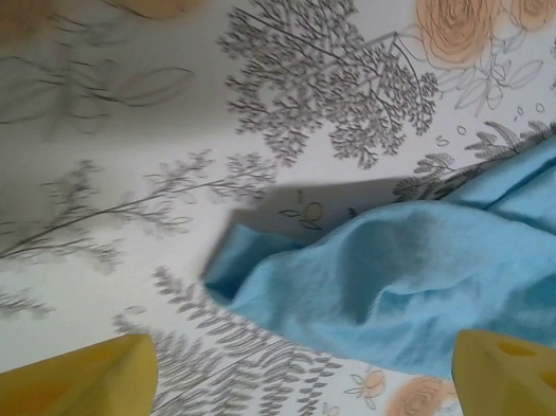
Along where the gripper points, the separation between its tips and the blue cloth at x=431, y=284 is 2.2 inches.
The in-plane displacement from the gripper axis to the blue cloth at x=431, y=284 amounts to 1.9 inches to the right and 0.9 inches down.
